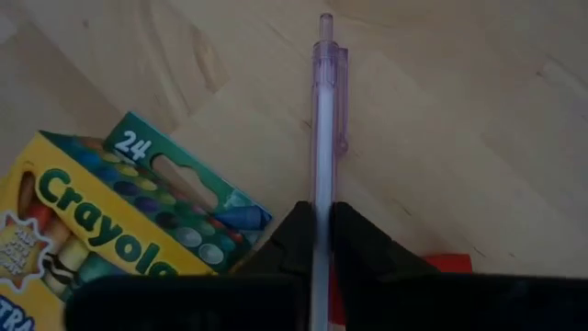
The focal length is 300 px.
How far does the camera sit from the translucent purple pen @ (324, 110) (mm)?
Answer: 111 millimeters
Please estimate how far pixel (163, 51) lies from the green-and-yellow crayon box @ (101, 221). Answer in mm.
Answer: 69 millimeters
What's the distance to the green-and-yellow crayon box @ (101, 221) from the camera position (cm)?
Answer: 8.6 centimeters
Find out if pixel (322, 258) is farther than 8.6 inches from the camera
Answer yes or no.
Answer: no
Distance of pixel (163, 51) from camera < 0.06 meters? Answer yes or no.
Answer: no
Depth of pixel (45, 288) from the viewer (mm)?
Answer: 86 millimeters
